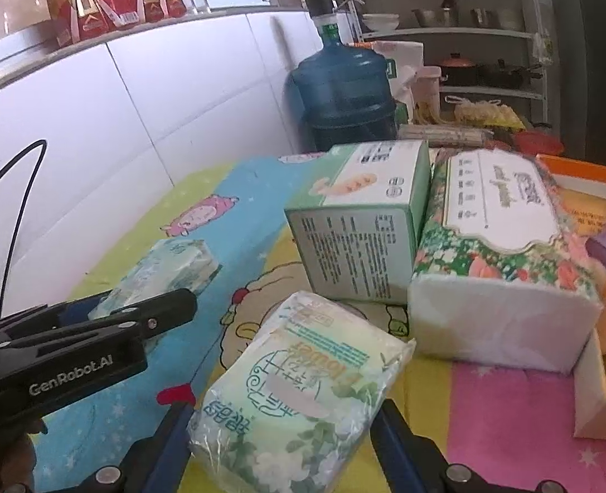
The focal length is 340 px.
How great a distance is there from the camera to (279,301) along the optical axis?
21.5 centimetres

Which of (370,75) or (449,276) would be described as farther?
(370,75)

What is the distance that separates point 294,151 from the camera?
3.030 feet

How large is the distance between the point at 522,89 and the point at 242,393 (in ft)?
6.80

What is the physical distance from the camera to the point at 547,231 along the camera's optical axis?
0.12 metres

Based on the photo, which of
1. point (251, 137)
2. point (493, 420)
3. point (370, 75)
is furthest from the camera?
point (370, 75)

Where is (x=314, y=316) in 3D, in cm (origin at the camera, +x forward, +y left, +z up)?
(12.4, -0.4, -2.6)

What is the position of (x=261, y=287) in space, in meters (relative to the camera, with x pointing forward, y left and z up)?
(0.232, 0.029, -0.028)

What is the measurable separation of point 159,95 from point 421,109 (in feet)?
3.37

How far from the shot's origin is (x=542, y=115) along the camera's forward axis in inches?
58.16

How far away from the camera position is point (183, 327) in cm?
22.0

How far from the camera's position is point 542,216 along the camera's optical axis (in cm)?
13.1

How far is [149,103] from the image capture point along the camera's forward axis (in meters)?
0.47

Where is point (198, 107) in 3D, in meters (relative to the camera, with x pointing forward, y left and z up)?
(0.570, 0.183, 0.261)

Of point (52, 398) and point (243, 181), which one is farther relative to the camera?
point (243, 181)

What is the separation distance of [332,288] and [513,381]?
0.370 feet

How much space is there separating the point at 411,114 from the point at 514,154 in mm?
1135

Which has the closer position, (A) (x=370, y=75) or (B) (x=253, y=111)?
(B) (x=253, y=111)

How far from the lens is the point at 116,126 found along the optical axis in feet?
1.35

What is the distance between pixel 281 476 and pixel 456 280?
9.2 cm

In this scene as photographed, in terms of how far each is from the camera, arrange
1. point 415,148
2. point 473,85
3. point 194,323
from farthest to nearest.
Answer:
point 473,85
point 194,323
point 415,148

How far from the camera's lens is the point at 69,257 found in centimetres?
34.5

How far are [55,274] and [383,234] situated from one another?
14.38 inches
